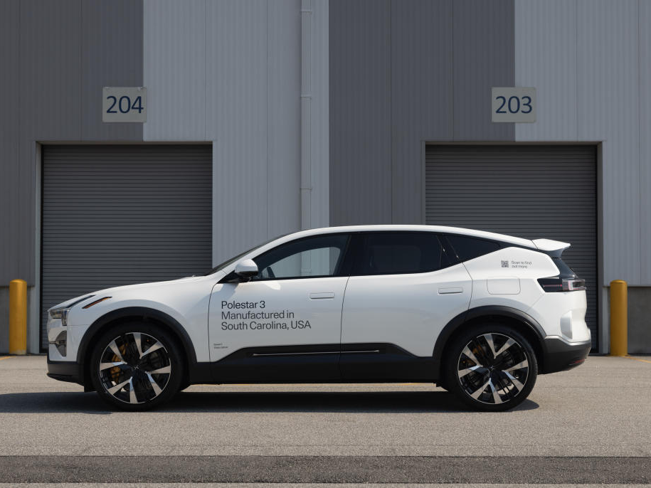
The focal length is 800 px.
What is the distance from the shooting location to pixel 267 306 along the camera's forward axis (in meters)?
7.13

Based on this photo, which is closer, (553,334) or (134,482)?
(134,482)

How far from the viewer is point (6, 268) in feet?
47.5

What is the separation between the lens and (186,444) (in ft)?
18.7

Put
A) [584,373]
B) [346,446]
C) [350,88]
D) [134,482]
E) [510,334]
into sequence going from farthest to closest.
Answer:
[350,88] > [584,373] > [510,334] > [346,446] > [134,482]

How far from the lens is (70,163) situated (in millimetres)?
15004

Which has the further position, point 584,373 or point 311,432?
point 584,373

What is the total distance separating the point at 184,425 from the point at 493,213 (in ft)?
31.9

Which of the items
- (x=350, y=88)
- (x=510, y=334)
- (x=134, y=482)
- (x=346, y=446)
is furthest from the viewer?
(x=350, y=88)

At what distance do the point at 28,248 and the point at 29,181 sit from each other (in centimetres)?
122

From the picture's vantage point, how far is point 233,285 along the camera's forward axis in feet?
23.8

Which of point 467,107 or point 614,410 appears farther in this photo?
point 467,107

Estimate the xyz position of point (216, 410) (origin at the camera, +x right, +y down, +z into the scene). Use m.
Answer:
(-0.99, 1.52, 7.26)

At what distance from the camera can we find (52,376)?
7.39 metres

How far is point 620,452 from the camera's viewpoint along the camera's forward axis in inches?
214

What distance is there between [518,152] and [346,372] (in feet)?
29.7

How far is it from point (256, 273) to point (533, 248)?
2.59 meters

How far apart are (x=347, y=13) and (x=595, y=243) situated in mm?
6285

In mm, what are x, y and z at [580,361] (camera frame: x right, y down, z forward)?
(2339, 1072, 7291)

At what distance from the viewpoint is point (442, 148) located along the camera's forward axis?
49.1 ft

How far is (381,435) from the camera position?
19.9 ft

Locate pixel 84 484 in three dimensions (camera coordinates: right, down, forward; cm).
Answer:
(-138, 138, 458)

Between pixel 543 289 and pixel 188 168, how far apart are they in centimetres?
909
